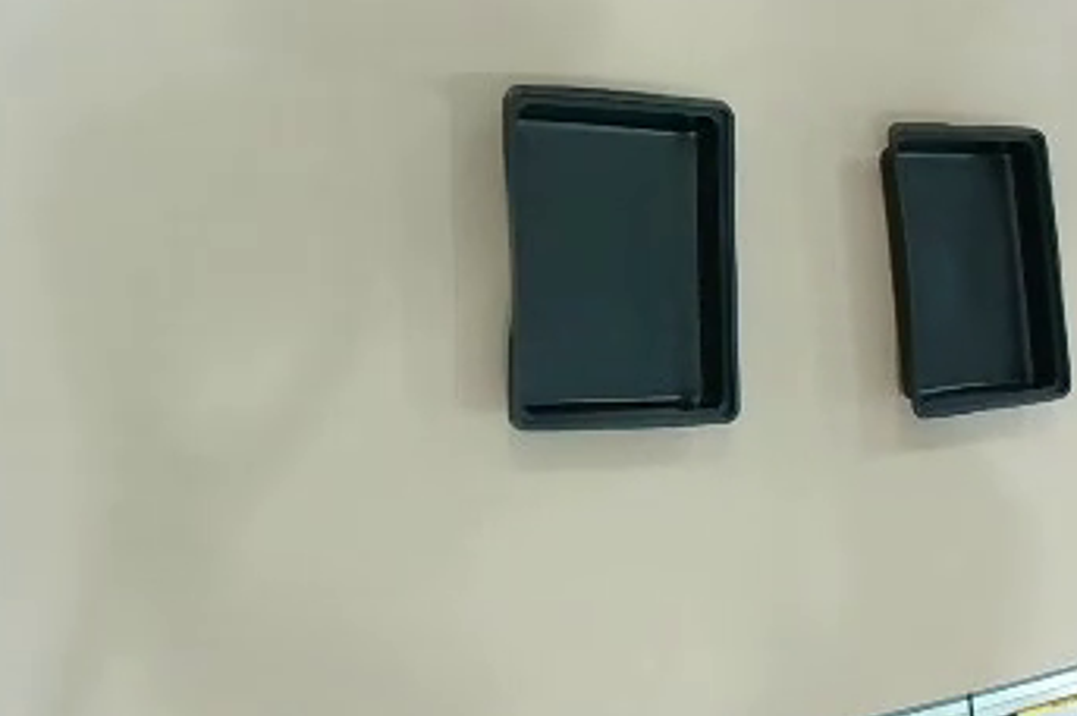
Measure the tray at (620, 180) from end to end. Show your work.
Physical size: about 19.1 cm
Endpoints: (616, 93), (624, 426)
Apparent size = sqrt((624 - 616)^2 + (426 - 93)^2) = 333 px
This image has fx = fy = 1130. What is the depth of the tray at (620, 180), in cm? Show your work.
Depth = focal length * physical size / apparent size = 1130 * 19.1 / 333 = 64.8 cm
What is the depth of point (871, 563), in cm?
73.0
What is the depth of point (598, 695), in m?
0.661
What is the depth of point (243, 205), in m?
0.579
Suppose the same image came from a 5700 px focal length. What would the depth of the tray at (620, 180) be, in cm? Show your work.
Depth = focal length * physical size / apparent size = 5700 * 19.1 / 333 = 326.9 cm
